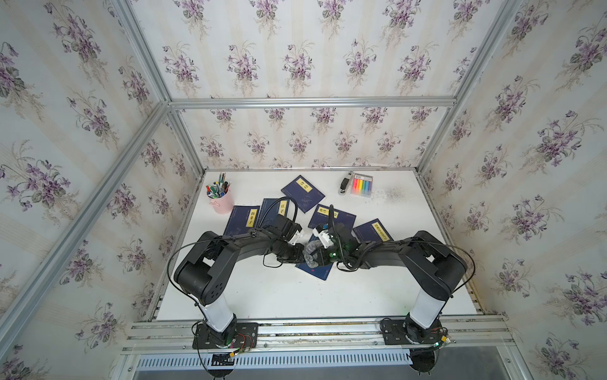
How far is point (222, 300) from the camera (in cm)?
56.2
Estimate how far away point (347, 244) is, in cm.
74.1
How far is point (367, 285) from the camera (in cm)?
85.8
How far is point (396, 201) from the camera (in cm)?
111.0
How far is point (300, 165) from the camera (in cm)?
126.0
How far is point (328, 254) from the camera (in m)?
0.817
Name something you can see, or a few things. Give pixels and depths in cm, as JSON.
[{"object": "clear box of highlighters", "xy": [362, 185], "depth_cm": 115.9}, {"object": "grey black stapler", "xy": [345, 186], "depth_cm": 110.1}]
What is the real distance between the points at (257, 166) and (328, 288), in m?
0.728
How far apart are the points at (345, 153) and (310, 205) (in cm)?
36.4
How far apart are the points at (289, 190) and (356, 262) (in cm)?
54.5
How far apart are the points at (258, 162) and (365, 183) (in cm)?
57.4
